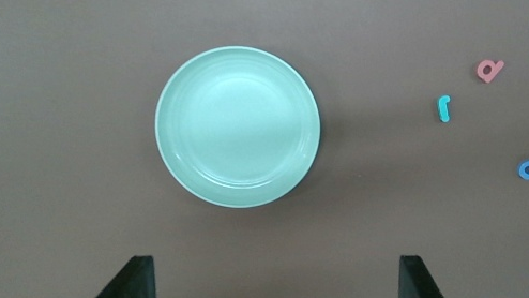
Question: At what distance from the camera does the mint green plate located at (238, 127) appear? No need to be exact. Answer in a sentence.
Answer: The camera is separated from the mint green plate located at (238, 127) by 52 centimetres.

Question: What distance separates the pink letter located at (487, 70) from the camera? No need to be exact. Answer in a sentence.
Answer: The pink letter located at (487, 70) lies at roughly 52 centimetres from the camera.

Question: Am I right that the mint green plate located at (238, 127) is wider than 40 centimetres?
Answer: no

